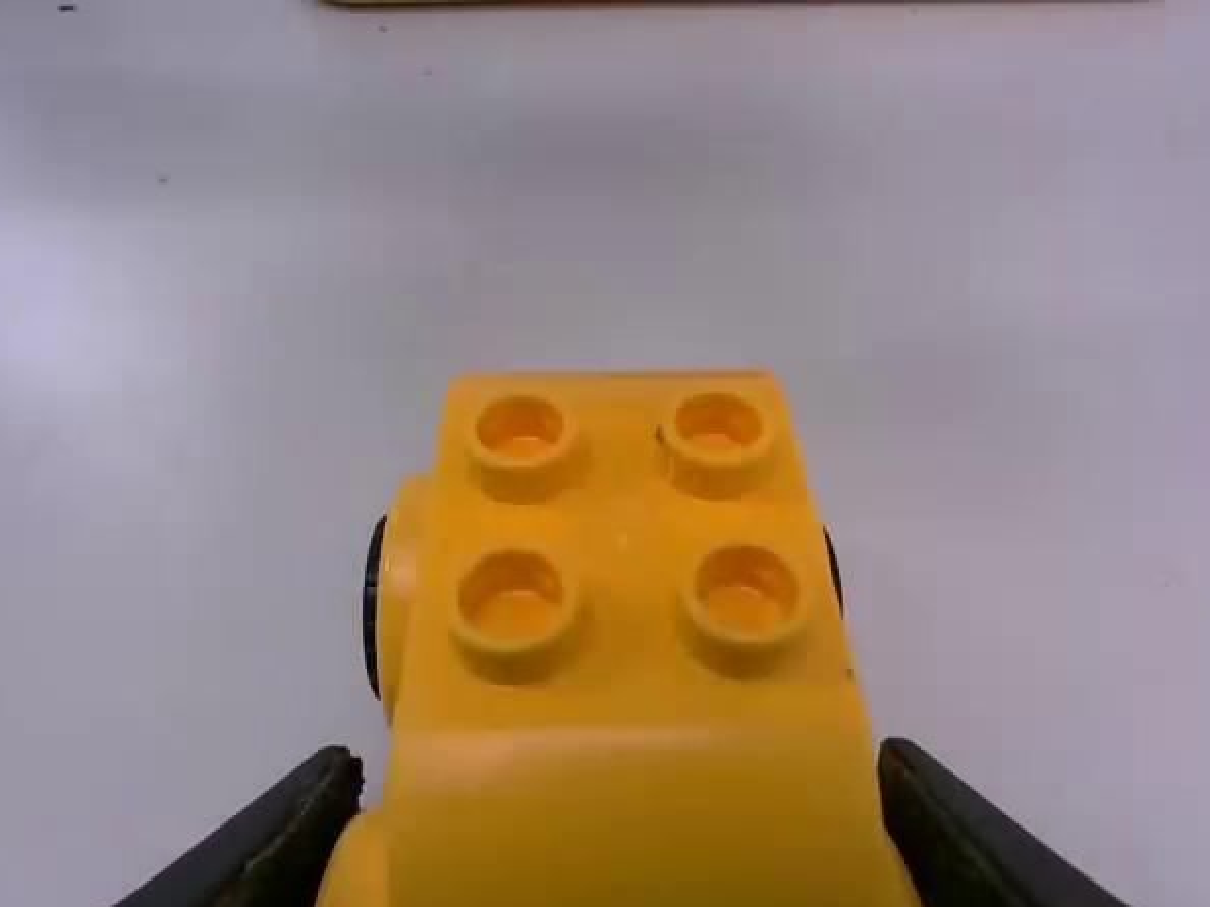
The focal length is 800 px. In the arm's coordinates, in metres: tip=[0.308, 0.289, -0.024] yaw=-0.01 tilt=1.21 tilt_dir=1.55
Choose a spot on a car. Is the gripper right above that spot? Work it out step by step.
Car: pixel (632, 683)
Spot straight below the gripper: (619, 791)
Offset right in the image ≈ 0.000 m
Offset up in the image ≈ -0.008 m, ignoring height (the point only appears above the landing spot because of the viewpoint)
Image right, in the arm's axes = (cos(yaw), sin(yaw)) = (cos(-0.01), sin(-0.01)) = (1.000, -0.010)
Image up, in the arm's axes = (-sin(yaw), cos(yaw)) = (0.010, 1.000)
Move = offset right · image right + offset up · image up = 0.000 · (1.000, -0.010) + (-0.008) · (0.010, 1.000) = (0.000, -0.008) m
Target = tip + move = (0.308, 0.289) + (0.000, -0.008) = (0.308, 0.281) m
Distance to move = √(0.000² + (-0.008)²) = 0.008 m
Lined up (within 0.02 m)? 0.008 < 0.02, so yes
